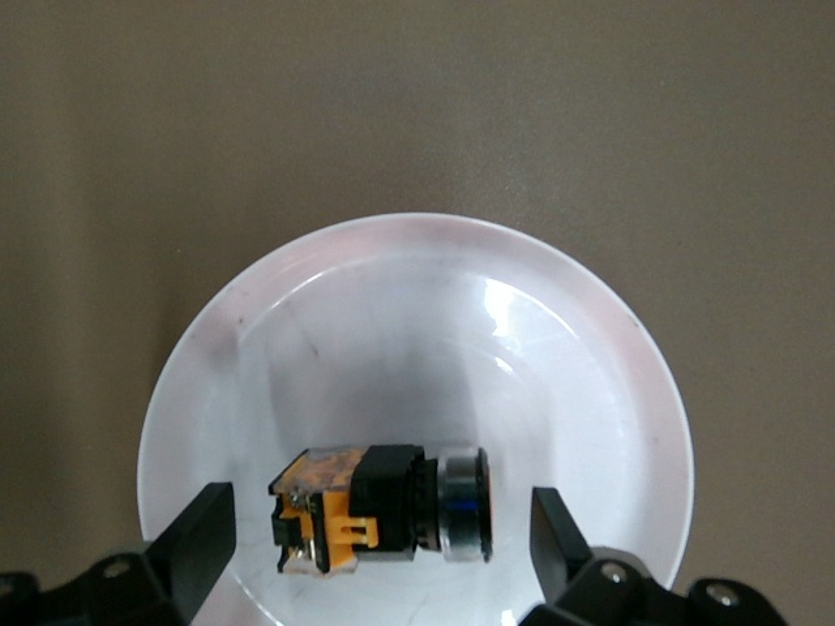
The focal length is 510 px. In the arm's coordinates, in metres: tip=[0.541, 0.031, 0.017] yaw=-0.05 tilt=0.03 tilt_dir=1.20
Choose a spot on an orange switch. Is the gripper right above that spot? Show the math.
Orange switch: at (377, 509)
Where the gripper would land: (387, 498)
Offset right in the picture ≈ -0.002 m
Offset up in the picture ≈ 0.004 m
Picture right, in the arm's axes = (cos(yaw), sin(yaw)) = (cos(-0.05), sin(-0.05)) = (0.999, -0.050)
Picture up, in the arm's axes = (-sin(yaw), cos(yaw)) = (0.050, 0.999)
Move = offset right × picture right + offset up × picture up = -0.002 × (0.999, -0.050) + 0.004 × (0.050, 0.999) = (-0.002, 0.004) m
Target = tip + move = (0.541, 0.031) + (-0.002, 0.004) = (0.539, 0.035) m
Distance to move = √((-0.002)² + 0.004²) = 0.004 m
Lined up (within 0.02 m)? 0.004 < 0.02, so yes
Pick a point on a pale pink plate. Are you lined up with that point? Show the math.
Pale pink plate: at (418, 326)
Where the gripper would land: (387, 498)
Offset right in the picture ≈ 0.011 m
Offset up in the picture ≈ 0.054 m
Picture right, in the arm's axes = (cos(yaw), sin(yaw)) = (cos(-0.05), sin(-0.05)) = (0.999, -0.050)
Picture up, in the arm's axes = (-sin(yaw), cos(yaw)) = (0.050, 0.999)
Move = offset right × picture right + offset up × picture up = 0.011 × (0.999, -0.050) + 0.054 × (0.050, 0.999) = (0.014, 0.053) m
Target = tip + move = (0.541, 0.031) + (0.014, 0.053) = (0.555, 0.084) m
Distance to move = √(0.014² + 0.053²) = 0.055 m
Lined up (within 0.02 m)? 0.055 ≥ 0.02, so no
